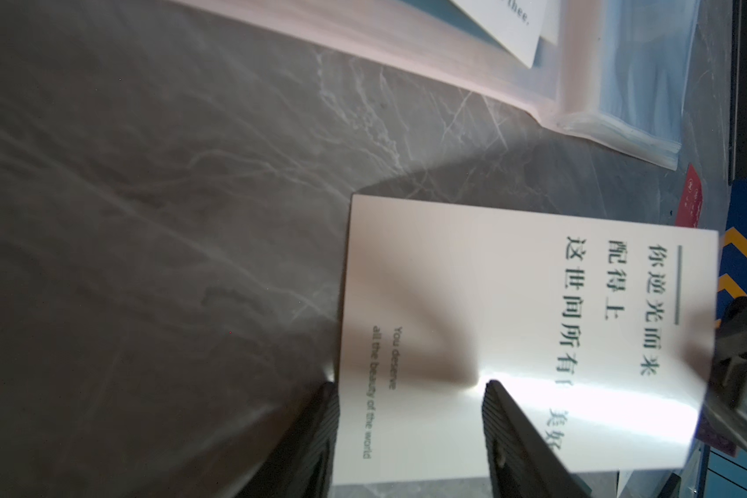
Query: The red card at pixel (x=690, y=205) is staying where it is; to get the white card at pixel (x=564, y=306) there, must it go farther from the camera or closer to it?
Result: farther
Query: For the red card at pixel (x=690, y=205) to end up at the white card at pixel (x=564, y=306), does it shift right or left?
Result: left
Query: Hey, if I want the gripper to line up with the white card at pixel (x=564, y=306), should it head down or up in the picture?
Result: up
Query: Toward the red card at pixel (x=690, y=205), does the white card at pixel (x=564, y=306) need to move up or down in the image?
Result: up
